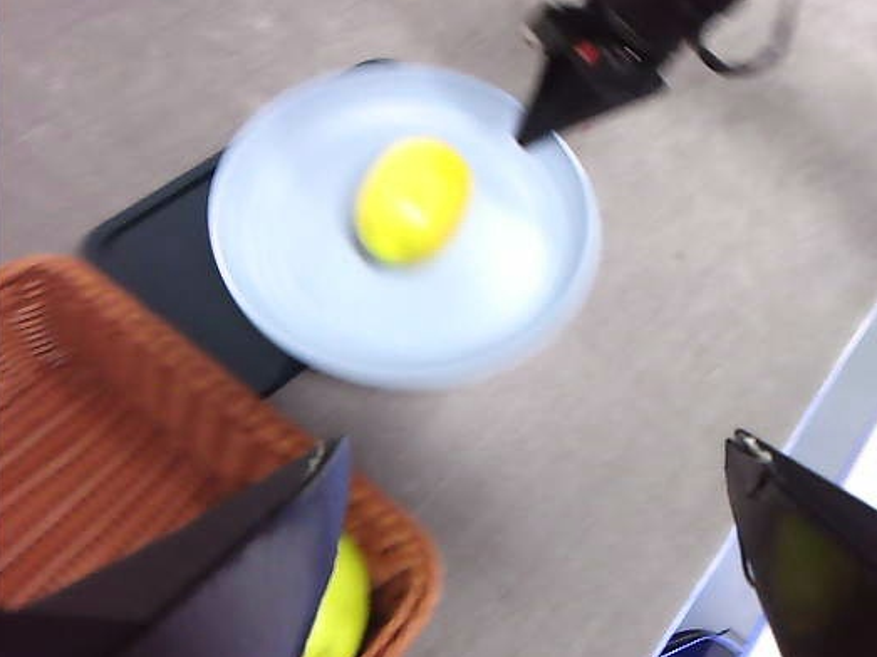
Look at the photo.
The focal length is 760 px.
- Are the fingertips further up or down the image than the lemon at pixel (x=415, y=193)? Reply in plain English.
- The fingertips are further down in the image.
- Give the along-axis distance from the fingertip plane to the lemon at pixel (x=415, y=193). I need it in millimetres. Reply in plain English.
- Roughly 312 millimetres ahead of the tips.
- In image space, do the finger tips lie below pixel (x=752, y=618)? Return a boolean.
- False.
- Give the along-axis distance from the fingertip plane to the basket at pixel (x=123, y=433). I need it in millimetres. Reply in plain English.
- Roughly 265 millimetres ahead of the tips.
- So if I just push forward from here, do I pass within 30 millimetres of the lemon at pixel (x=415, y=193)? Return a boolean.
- False
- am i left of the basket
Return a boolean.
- False
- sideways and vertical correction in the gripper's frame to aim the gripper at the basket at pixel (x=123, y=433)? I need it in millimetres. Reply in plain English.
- Move the gripper 231 millimetres to the left and 143 millimetres down.
